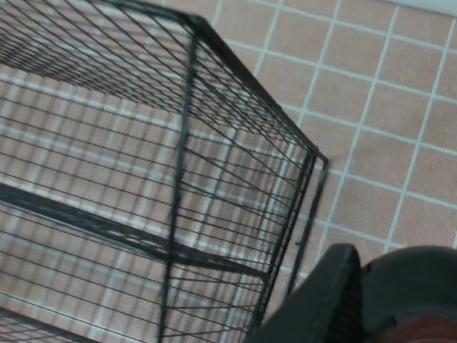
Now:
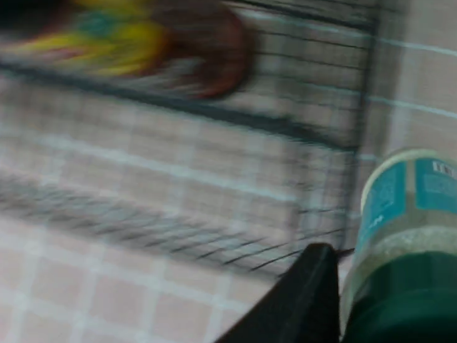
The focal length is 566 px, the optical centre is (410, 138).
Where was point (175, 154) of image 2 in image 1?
out of view
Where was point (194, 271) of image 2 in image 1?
out of view
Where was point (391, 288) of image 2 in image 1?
on the gripper
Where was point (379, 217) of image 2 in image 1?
out of view
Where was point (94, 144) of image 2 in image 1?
out of view
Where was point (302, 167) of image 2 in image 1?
out of view
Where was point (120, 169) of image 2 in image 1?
out of view
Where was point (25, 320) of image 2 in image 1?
out of view
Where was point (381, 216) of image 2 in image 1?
out of view
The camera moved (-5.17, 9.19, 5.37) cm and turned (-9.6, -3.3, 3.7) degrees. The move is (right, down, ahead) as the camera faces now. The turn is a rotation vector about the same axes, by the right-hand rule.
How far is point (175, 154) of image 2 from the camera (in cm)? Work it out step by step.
Match in image 1: out of view, so can't triangulate
Estimated depth ≈ 40.3 cm
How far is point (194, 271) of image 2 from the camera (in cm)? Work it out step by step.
Match in image 1: out of view, so can't triangulate
Estimated depth ≈ 39.6 cm
